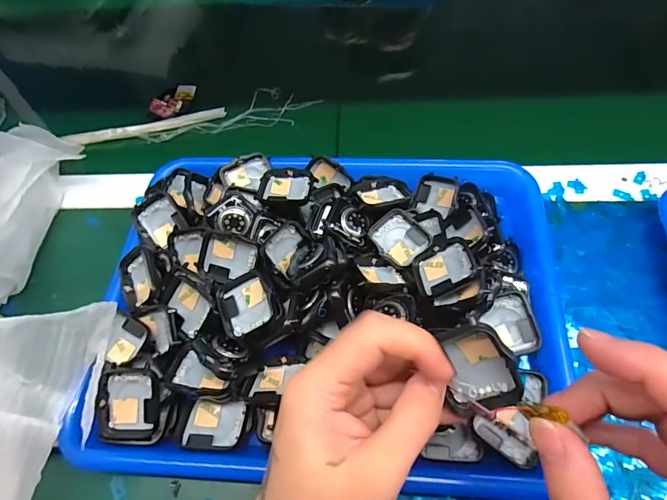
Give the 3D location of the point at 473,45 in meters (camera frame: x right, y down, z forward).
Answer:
(0.332, -0.483, 0.967)

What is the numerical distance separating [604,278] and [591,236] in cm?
3.8

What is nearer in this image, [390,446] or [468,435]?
[390,446]

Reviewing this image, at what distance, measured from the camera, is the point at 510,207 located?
1.133 feet

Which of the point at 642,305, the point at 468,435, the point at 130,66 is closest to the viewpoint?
the point at 468,435

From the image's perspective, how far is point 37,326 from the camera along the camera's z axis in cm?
27.0

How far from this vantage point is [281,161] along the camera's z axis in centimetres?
37.1

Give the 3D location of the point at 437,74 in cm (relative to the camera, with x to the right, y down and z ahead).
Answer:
(25.7, -42.9, 100.5)

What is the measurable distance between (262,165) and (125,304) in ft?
0.508

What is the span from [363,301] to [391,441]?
0.408 ft

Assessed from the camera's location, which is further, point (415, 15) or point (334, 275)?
point (415, 15)

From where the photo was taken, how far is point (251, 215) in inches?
13.08

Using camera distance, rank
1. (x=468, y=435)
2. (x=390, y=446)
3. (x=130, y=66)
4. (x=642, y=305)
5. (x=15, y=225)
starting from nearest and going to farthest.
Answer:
(x=390, y=446) < (x=468, y=435) < (x=642, y=305) < (x=15, y=225) < (x=130, y=66)

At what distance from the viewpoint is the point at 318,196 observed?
13.88 inches

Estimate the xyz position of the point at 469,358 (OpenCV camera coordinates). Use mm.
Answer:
(67, 53, 199)

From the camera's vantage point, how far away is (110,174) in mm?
436

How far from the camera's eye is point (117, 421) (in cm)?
27.9

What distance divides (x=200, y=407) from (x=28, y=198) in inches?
9.57

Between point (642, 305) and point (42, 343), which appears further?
point (642, 305)

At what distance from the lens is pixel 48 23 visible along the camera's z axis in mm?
725

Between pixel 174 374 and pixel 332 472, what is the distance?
0.152 metres

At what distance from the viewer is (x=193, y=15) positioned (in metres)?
0.930

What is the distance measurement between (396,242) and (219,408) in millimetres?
174
